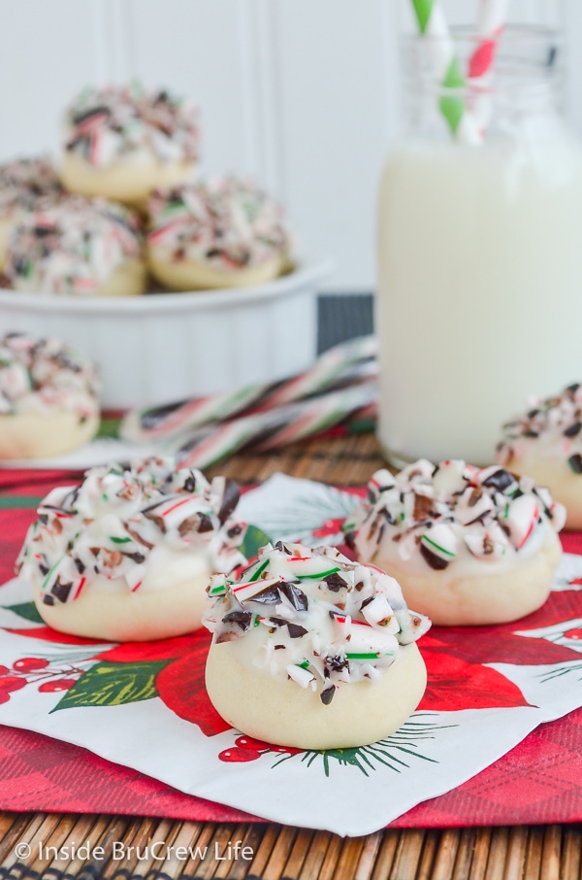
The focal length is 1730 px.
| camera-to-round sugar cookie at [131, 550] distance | 39.5 cm |
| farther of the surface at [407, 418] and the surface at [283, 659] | the surface at [407, 418] |
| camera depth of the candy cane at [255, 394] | 54.1 cm |
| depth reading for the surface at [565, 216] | 47.4 cm |
